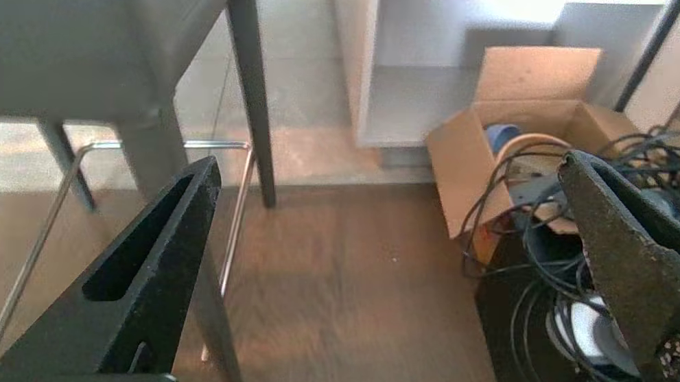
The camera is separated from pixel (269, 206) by 38.0 inches.
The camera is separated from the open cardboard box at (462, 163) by 32.0 inches.
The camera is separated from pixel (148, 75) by 12.2 inches.
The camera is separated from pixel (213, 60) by 54.8 inches.
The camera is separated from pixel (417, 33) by 43.9 inches.
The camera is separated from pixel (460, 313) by 31.6 inches.
